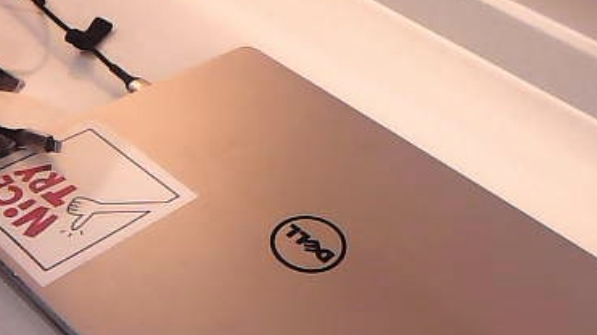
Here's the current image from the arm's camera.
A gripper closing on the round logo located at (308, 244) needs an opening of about 0.039 m.
